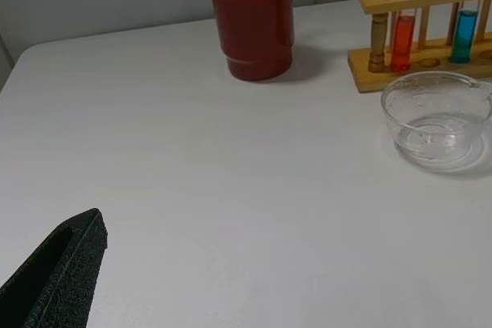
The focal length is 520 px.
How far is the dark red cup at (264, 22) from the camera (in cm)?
51.3
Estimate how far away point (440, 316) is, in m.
0.324
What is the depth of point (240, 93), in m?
0.530
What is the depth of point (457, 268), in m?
0.347
